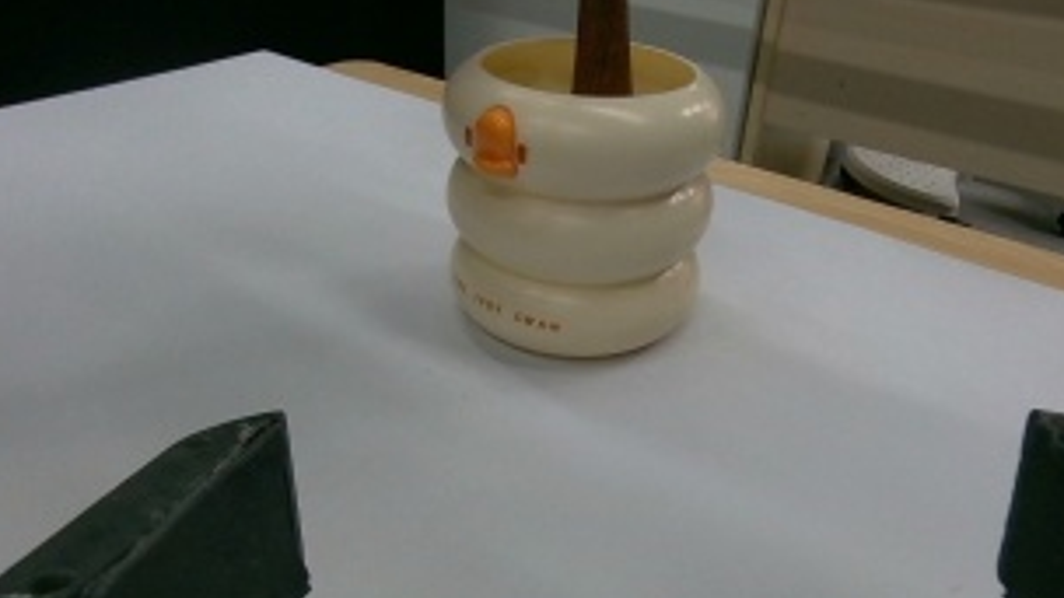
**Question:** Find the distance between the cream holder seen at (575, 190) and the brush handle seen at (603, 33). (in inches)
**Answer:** 2.7 inches

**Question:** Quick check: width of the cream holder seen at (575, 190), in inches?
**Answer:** 3.7 inches

